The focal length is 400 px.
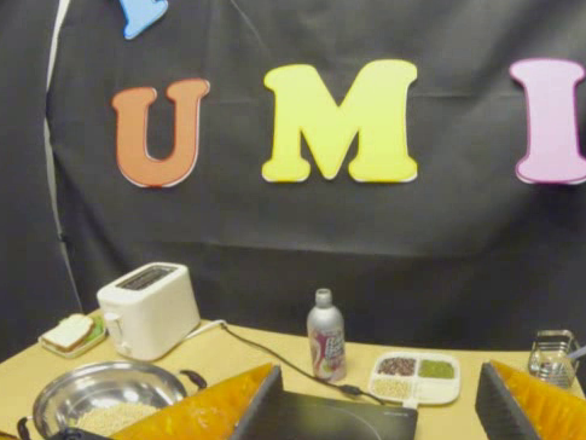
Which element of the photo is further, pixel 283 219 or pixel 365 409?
pixel 283 219

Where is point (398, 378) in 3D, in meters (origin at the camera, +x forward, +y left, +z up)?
(0.630, -0.177, -0.326)

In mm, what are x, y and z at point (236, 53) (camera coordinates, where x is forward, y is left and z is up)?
(905, 163, 472)

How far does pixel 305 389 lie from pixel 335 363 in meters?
0.08

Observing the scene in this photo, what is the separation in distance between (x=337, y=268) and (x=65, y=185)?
943 mm

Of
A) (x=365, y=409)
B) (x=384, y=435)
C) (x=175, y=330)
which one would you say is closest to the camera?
(x=384, y=435)

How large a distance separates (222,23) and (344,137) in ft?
1.64

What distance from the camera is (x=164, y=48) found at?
974 mm

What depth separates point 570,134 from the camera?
25.22 inches

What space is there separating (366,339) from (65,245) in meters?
1.02

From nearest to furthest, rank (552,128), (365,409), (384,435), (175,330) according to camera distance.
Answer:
(384,435)
(365,409)
(552,128)
(175,330)

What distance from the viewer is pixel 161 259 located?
3.510 feet

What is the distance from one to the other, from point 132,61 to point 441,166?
37.15 inches

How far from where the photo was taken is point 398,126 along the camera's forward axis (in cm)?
79.1

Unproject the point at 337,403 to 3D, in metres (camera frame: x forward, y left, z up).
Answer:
(0.534, -0.055, -0.316)

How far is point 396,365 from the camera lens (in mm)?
676

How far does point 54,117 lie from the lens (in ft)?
3.73

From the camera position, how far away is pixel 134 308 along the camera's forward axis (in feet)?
2.34

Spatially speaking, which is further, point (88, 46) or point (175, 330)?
point (88, 46)

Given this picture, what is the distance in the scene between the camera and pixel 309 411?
0.52 metres

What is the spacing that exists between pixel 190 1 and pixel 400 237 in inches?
36.91

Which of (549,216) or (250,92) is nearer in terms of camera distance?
(549,216)

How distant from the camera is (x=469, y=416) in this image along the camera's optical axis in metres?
0.50
